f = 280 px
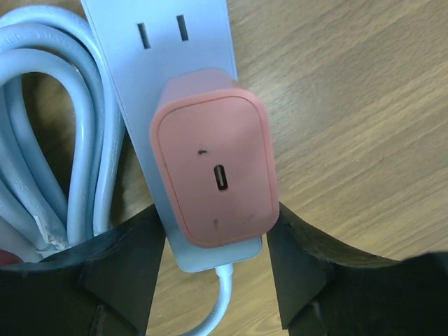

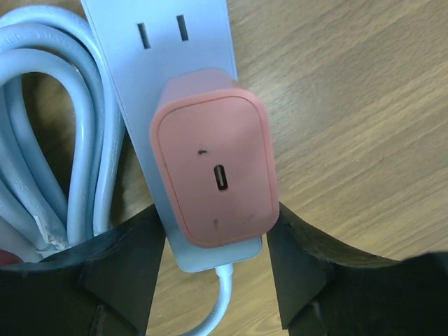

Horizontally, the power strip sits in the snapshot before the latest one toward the left.
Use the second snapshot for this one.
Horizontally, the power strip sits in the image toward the left.
